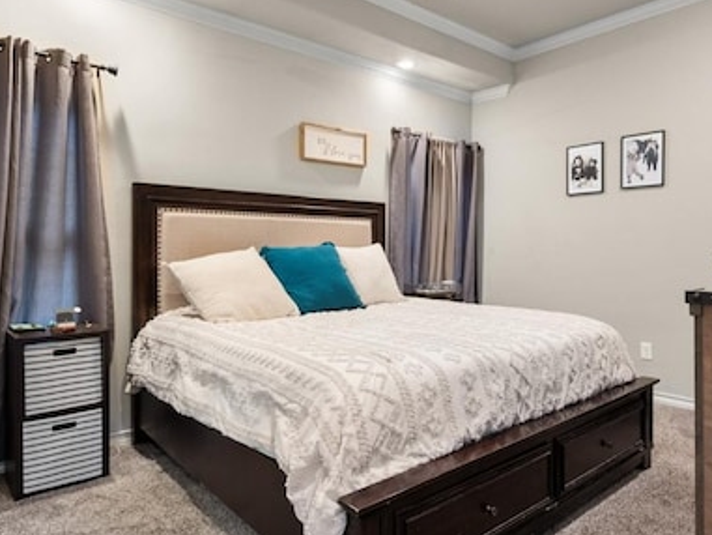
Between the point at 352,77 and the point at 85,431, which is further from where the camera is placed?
the point at 352,77

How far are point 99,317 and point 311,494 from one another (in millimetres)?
1826

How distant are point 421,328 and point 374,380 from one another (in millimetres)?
848

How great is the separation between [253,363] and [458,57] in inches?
129

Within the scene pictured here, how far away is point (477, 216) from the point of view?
494 centimetres

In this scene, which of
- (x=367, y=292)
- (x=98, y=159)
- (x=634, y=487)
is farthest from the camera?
(x=367, y=292)

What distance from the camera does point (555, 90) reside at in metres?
4.37

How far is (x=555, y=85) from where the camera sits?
4.37 meters

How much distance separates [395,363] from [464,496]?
1.55 feet

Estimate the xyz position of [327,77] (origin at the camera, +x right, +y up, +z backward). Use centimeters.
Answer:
(-21, 145, -400)

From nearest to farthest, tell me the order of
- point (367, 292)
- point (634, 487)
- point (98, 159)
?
point (634, 487)
point (98, 159)
point (367, 292)

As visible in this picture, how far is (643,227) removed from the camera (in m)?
3.82

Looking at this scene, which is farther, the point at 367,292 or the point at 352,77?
the point at 352,77

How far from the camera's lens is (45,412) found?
8.06ft

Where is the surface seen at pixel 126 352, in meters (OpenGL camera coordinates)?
(-1.33, -0.49, -3.13)

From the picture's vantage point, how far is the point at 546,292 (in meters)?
4.47

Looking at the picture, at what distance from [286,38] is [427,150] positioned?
148 centimetres

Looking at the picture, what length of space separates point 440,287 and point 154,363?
2482 millimetres

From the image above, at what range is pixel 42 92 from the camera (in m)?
2.72

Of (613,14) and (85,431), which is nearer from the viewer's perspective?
(85,431)

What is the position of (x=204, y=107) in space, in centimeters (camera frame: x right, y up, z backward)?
(-97, 103, -342)

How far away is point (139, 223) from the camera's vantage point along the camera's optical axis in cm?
313

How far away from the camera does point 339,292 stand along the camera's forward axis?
10.6ft
